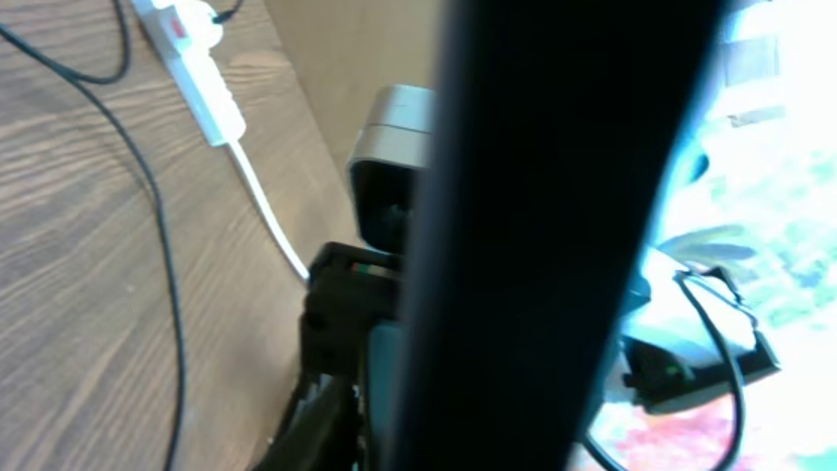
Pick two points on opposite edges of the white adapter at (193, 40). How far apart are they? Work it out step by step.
Real span ≈ 7.1 cm
Edge pixels: (162, 57), (221, 26)
Apparent span = sqrt((221 - 162)^2 + (57 - 26)^2) = 67 px
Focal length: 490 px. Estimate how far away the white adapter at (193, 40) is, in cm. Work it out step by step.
Depth = focal length * real span / apparent span = 490 * 7.1 / 67 = 51.9 cm
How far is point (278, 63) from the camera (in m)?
0.85
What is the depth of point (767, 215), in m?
1.01
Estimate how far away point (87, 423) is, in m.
0.32
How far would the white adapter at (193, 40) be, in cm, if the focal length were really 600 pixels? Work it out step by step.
Depth = focal length * real span / apparent span = 600 * 7.1 / 67 = 63.6 cm
